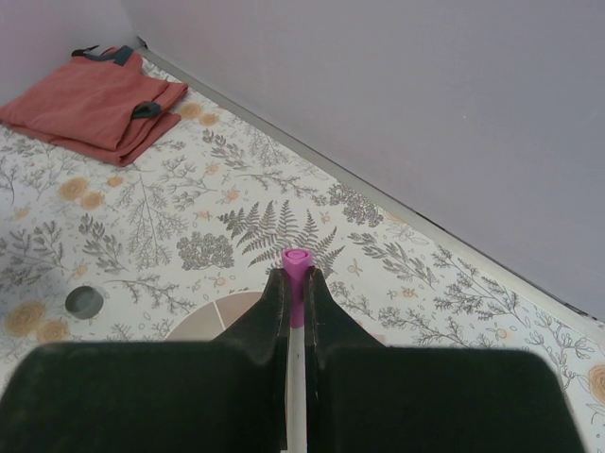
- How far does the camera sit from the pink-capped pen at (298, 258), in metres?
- Around 0.138 metres
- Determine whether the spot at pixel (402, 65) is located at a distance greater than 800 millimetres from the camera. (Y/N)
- N
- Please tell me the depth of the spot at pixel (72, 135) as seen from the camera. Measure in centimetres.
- Around 52.1 centimetres
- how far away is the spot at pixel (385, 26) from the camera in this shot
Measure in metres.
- Around 0.348 metres
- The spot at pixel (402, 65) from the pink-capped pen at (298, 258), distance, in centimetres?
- Around 30.1 centimetres
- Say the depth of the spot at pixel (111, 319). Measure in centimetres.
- Around 38.6 centimetres
